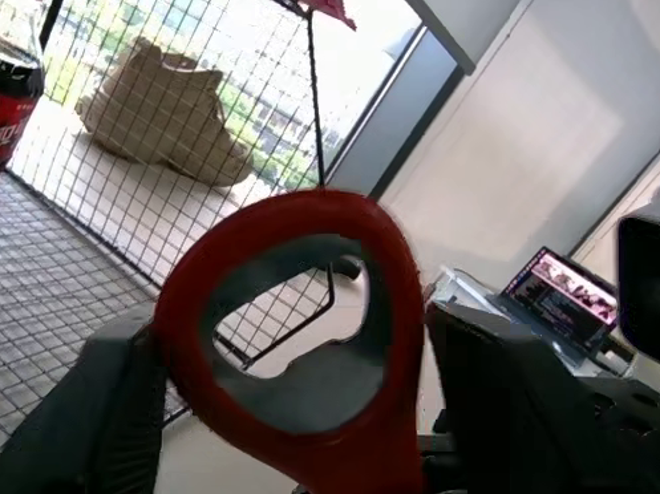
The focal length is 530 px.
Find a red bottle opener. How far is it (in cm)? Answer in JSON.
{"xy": [330, 421], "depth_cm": 9.0}
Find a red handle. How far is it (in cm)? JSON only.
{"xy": [359, 466], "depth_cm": 9.2}
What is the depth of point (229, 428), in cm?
9.1
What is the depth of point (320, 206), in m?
0.08
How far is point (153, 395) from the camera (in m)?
0.08
